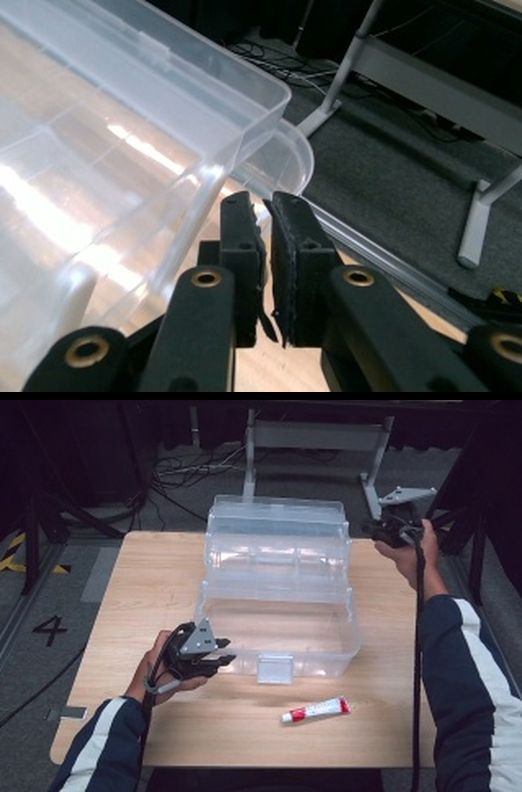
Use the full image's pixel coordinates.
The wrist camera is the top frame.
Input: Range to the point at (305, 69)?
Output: about 1.89 m
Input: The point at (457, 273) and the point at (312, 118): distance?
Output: about 0.82 m
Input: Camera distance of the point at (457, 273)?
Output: about 1.29 m
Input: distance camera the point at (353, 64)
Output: about 1.48 m
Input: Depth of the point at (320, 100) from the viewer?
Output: about 1.75 m
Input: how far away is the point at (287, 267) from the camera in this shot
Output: about 0.08 m
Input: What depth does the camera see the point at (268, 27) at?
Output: about 2.00 m
